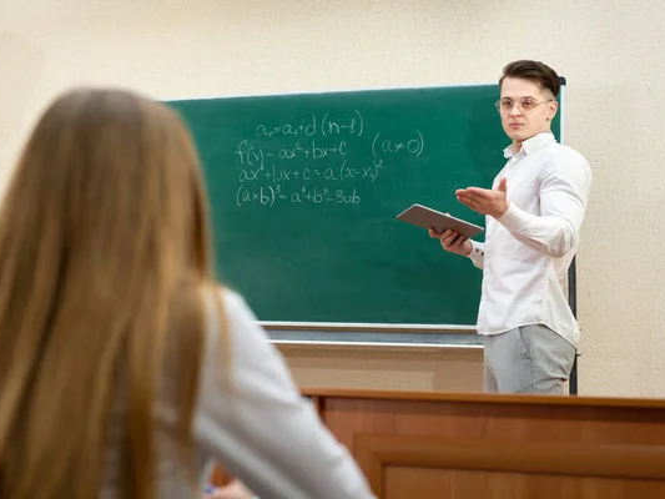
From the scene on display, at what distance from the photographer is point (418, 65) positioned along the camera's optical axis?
344cm

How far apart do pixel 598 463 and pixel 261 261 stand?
1.90 m

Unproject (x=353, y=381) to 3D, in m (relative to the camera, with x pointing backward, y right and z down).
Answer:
(-3.32, 0.09, 0.57)

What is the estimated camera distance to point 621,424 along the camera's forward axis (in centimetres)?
187

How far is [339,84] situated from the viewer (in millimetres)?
3536

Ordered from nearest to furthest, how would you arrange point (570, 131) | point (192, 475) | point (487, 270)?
point (192, 475) → point (487, 270) → point (570, 131)

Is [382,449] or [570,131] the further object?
[570,131]

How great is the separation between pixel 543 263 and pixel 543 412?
0.63 m

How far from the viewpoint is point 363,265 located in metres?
3.29

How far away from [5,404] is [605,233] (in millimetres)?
2836

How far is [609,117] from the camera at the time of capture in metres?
3.24

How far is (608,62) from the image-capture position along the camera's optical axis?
327 cm

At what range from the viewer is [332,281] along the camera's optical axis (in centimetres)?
331

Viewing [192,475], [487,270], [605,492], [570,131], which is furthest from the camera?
[570,131]

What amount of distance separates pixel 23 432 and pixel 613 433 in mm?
1510

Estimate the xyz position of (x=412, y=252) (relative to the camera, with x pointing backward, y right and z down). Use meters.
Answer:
(-3.25, 0.34, 0.01)

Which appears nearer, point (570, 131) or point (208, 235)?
point (208, 235)

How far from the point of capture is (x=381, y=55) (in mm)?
3496

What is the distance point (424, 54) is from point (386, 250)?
0.91 metres

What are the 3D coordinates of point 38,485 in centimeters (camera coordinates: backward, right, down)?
(-74, -28, 23)

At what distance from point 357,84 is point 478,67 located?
0.54m

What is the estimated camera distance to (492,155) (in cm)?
322

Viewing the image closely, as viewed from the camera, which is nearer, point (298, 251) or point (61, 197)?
point (61, 197)
